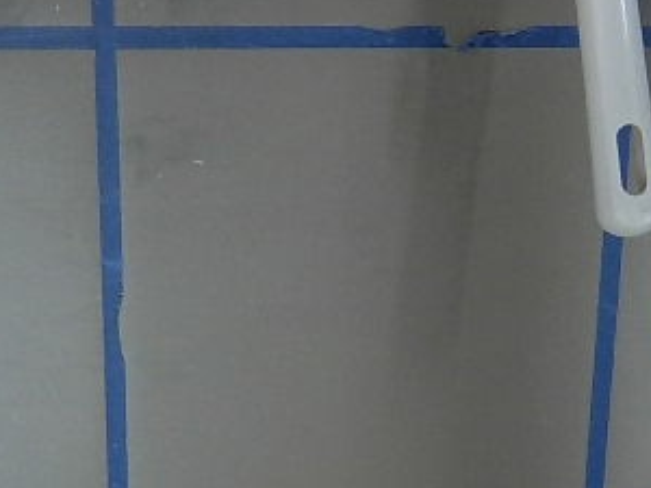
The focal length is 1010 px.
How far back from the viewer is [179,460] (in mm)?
487

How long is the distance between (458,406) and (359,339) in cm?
6.1

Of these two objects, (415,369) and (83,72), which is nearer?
(83,72)

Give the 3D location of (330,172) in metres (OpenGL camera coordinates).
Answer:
(0.002, 0.033, -0.467)

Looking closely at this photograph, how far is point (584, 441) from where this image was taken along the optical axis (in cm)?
50.2

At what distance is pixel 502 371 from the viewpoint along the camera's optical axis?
0.49 m

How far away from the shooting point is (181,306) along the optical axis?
1.553 ft

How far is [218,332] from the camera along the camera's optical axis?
0.48 m

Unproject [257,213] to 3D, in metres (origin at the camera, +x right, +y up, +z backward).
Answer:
(-0.032, 0.014, -0.468)

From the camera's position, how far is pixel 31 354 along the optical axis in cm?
47.2

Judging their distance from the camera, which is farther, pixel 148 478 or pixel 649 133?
pixel 148 478

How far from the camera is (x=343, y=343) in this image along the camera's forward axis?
48.3 centimetres

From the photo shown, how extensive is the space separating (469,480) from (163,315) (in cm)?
17.3

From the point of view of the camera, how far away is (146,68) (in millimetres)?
452

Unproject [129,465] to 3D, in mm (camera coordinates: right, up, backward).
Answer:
(-96, -108, -486)

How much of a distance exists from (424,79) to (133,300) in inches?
6.67

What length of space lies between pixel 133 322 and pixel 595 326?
0.22m

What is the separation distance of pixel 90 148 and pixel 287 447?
172 millimetres

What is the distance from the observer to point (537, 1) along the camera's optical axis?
460mm

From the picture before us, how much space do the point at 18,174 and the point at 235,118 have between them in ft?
0.33

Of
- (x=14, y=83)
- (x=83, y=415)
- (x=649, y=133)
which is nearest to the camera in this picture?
(x=649, y=133)

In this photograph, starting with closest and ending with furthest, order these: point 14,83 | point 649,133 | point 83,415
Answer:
point 649,133 → point 14,83 → point 83,415
